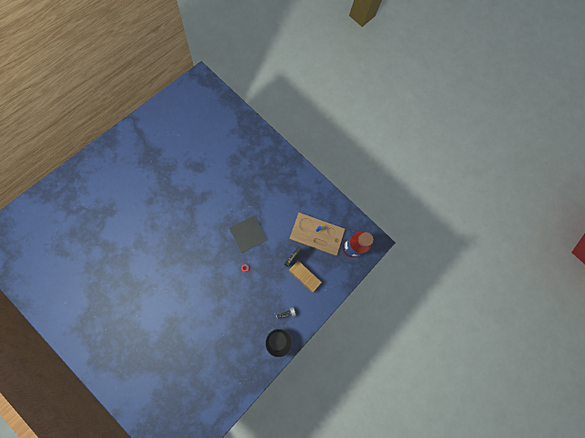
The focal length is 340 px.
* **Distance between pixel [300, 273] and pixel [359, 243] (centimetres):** 16
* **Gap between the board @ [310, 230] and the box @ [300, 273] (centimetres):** 5
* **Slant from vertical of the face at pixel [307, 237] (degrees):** 90
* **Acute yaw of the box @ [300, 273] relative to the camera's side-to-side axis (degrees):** 42
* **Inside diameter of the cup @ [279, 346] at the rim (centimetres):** 6
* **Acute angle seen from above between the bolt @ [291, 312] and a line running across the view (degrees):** 18
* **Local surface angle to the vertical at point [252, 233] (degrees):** 90
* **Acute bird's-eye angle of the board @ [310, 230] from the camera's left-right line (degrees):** 19
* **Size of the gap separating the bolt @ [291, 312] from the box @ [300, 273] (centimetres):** 6
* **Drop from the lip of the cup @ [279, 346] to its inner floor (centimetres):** 4
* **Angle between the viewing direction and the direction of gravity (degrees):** 16
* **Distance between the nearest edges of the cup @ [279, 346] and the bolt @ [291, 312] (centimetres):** 2
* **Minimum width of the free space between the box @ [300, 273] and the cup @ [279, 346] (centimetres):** 11
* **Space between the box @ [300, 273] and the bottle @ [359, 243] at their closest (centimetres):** 10
